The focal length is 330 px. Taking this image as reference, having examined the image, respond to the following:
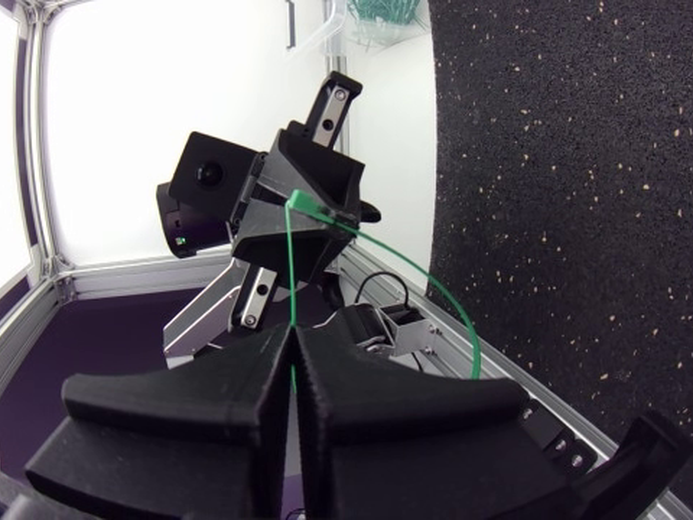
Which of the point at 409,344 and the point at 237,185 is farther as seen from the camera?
the point at 409,344

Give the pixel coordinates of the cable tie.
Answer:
(302, 201)

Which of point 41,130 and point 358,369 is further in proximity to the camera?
point 41,130

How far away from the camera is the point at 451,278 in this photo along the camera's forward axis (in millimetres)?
476

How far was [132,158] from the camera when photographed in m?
0.60

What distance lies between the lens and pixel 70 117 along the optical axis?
49.9 centimetres

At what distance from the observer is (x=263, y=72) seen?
2.174 ft

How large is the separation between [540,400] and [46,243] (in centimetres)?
96.4

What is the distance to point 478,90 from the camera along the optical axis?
1.153 feet

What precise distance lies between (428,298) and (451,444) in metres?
0.51

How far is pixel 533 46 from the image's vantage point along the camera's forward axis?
0.26m

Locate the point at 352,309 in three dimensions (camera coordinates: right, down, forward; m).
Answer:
(0.011, 0.075, 0.493)

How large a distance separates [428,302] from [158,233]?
0.61 meters

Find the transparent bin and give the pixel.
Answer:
[386, 22]

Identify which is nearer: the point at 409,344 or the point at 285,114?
the point at 409,344

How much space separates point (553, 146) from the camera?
0.28m

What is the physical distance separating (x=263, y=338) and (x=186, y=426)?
0.168 ft

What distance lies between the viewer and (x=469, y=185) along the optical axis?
16.14 inches

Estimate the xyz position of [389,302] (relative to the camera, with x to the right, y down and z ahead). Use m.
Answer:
(0.082, 0.081, 0.618)
